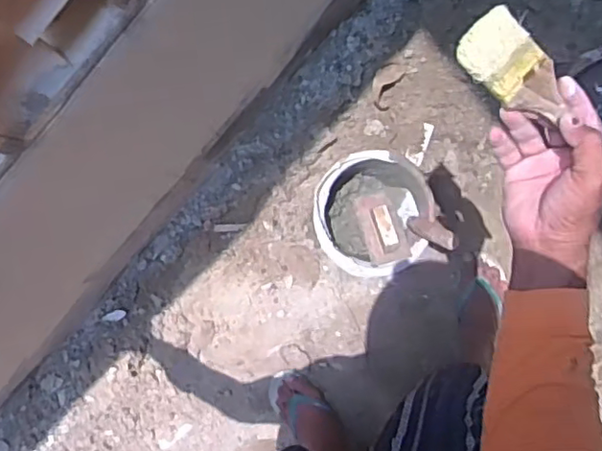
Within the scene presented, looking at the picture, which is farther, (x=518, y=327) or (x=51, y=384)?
(x=51, y=384)

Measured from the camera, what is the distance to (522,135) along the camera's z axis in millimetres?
580

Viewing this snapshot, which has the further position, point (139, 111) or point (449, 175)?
point (449, 175)

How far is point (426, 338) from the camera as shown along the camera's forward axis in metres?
1.34

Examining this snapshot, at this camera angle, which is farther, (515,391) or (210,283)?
(210,283)

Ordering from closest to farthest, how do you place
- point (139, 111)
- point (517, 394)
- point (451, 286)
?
point (517, 394)
point (139, 111)
point (451, 286)

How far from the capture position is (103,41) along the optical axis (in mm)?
693

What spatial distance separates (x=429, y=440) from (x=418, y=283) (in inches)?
24.87

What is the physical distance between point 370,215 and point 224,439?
661 mm

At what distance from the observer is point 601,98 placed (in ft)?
3.91

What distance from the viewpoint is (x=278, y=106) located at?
1276 mm

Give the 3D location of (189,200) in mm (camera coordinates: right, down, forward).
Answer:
(-236, -52, 1320)

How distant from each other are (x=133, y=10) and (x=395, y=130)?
79.2cm

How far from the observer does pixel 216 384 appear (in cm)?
144.6

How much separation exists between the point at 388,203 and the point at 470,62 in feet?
2.56

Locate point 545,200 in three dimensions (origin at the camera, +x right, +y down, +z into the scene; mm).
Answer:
(222, -22, 554)

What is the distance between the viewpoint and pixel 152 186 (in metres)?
1.28

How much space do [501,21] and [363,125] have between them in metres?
0.80

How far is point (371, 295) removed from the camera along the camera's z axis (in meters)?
1.38

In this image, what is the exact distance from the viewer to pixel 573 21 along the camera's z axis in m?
1.27

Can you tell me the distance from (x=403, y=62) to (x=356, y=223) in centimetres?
34.9

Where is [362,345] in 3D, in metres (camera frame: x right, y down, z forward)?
(0.141, 0.275, 1.379)

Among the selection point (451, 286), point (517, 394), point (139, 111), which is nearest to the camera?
point (517, 394)
